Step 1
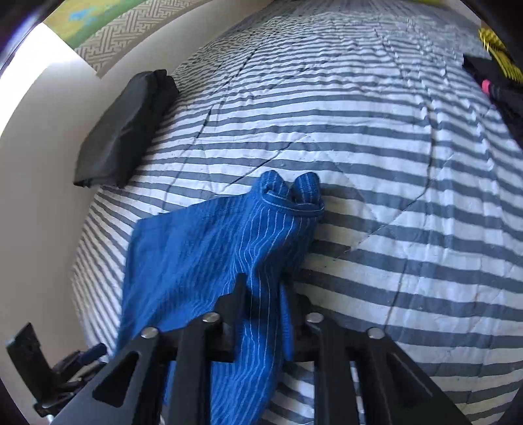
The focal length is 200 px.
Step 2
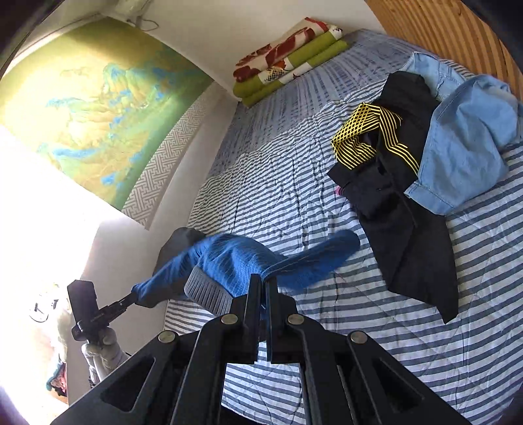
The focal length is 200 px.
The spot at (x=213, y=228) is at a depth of 80 cm.
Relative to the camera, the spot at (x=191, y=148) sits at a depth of 113 cm.
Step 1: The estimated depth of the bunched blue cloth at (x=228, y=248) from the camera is 16 cm.
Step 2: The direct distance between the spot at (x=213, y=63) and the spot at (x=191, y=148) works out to 100 cm.
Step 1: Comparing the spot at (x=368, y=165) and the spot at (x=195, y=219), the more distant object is the spot at (x=195, y=219).
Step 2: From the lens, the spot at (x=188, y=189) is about 106 cm away.
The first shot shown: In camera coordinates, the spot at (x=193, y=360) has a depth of 5 cm.
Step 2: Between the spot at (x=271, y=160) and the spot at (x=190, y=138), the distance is 71 cm.
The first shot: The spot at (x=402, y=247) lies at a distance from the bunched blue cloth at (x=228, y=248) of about 13 cm.
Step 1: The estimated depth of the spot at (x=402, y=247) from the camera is 11 cm.
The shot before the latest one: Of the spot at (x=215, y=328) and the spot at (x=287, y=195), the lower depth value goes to the spot at (x=215, y=328).
